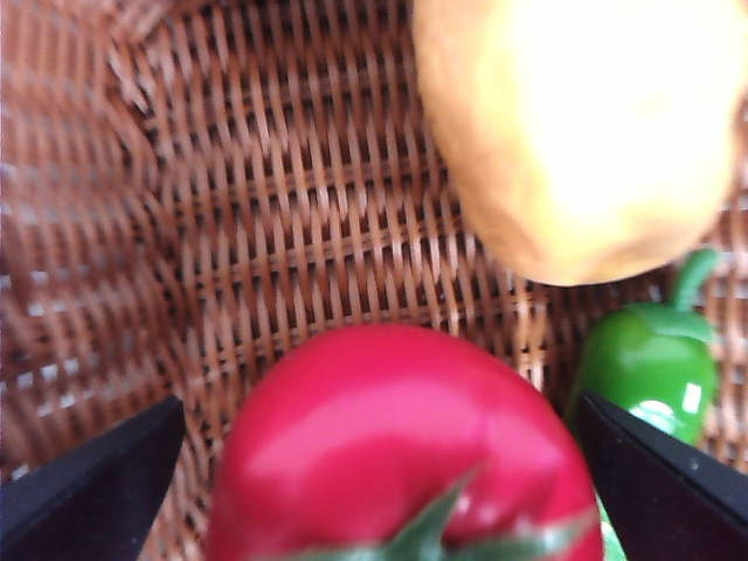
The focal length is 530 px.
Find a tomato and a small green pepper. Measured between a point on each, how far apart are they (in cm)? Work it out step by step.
Tomato: at (403, 450), depth ~ 8.7 cm
Small green pepper: at (649, 368), depth ~ 12.7 cm
Offset in the image plane ~ 6.0 cm
Depth offset = 12.7 - 8.7 = 4.0 cm
Total distance = sqrt(offset in the image plane**2 + depth offset**2) = sqrt(6.0**2 + 4.0**2) = 7.2 cm
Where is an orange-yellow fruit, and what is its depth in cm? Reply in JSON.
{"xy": [580, 130], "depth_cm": 9.6}
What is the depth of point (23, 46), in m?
0.115
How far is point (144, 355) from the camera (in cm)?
14.0
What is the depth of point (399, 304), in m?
0.159
